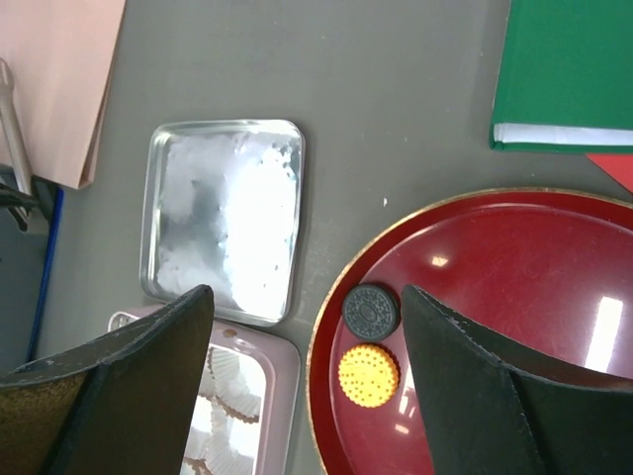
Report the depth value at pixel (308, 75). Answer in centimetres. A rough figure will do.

34 centimetres.

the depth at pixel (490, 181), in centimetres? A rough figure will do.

28 centimetres.

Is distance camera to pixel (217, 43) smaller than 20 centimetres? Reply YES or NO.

NO.

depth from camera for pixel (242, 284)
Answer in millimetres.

372 millimetres.

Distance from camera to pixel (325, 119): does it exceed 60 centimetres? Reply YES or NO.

NO.

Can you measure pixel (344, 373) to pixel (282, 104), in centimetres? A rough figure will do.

24 centimetres.

